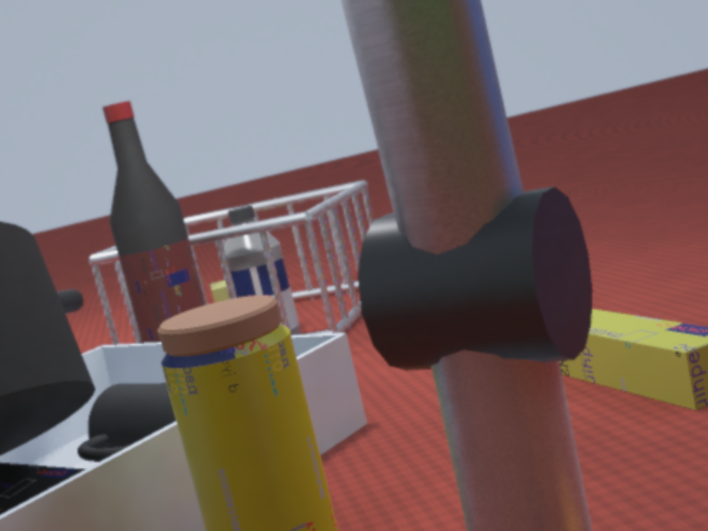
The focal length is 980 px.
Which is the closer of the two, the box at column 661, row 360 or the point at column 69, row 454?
The box at column 661, row 360.
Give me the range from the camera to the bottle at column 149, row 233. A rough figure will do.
39 in.
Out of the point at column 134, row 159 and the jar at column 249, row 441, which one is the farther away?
The point at column 134, row 159.
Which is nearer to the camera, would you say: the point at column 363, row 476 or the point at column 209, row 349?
The point at column 209, row 349.
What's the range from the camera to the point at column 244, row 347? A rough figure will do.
20 in.
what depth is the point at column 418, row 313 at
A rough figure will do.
13 in.
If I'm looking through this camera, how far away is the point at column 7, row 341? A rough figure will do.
23 in.
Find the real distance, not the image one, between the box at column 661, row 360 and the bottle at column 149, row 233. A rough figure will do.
21 in.
